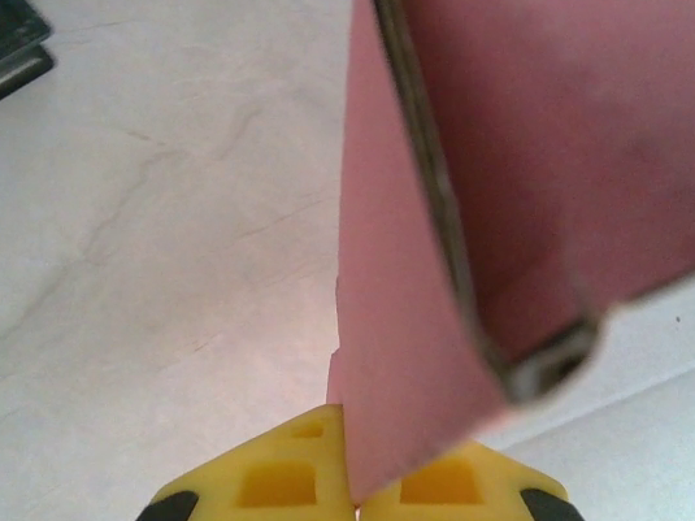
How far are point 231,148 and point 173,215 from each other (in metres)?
0.050

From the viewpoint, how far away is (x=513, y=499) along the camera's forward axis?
0.062 m

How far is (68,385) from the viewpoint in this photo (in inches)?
9.69

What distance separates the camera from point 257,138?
29.2cm

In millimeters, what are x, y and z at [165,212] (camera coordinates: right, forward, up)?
(-95, 268, 25)

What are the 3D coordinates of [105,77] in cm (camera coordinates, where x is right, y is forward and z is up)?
(-12.3, 25.5, 9.3)

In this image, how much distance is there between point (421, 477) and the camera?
0.237ft

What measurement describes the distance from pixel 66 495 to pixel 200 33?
0.245 m

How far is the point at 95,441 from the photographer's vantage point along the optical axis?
251mm

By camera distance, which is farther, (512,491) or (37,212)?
(37,212)

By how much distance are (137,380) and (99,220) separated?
0.271ft

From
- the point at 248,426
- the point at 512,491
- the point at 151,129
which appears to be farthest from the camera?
the point at 248,426

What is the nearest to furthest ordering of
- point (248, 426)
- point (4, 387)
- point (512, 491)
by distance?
1. point (512, 491)
2. point (4, 387)
3. point (248, 426)

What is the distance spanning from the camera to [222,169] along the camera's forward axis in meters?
0.282

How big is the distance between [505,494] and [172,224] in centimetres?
23.9

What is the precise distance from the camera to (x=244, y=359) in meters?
0.286

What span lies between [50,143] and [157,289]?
3.43 inches

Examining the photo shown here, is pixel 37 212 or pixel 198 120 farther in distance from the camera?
pixel 198 120

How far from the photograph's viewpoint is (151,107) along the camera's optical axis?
265 mm

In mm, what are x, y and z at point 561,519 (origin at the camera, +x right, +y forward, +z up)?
(24, 58, -29)

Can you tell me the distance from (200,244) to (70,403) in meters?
0.098

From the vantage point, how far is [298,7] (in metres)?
0.304

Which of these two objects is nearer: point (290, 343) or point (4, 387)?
point (4, 387)
